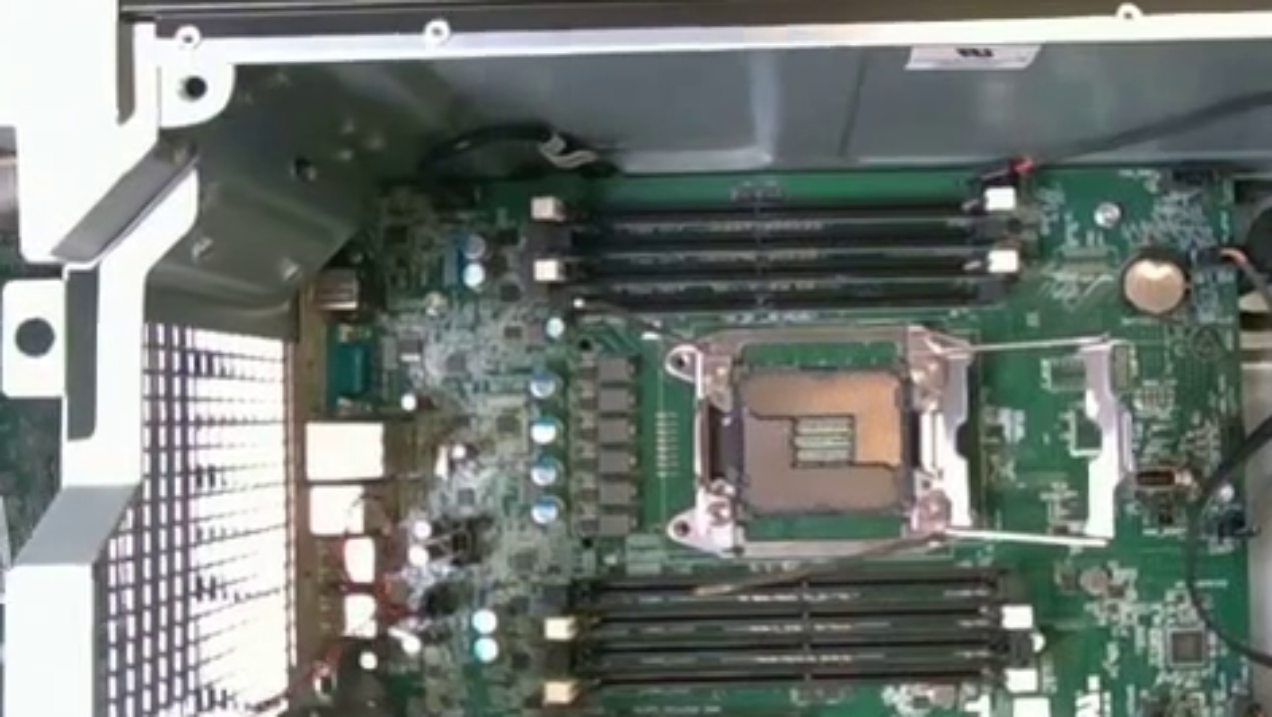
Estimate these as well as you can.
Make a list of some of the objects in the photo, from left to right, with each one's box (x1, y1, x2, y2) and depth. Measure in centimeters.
1. black cable: [415, 121, 598, 178]; 31.8 cm
2. black RAM slot: [561, 278, 1005, 313]; 35.9 cm
3. black RAM slot: [574, 644, 1003, 687]; 35.4 cm
4. black RAM slot: [577, 593, 992, 623]; 35.6 cm
5. black RAM slot: [579, 615, 997, 652]; 35.6 cm
6. black RAM slot: [579, 563, 1008, 596]; 35.5 cm

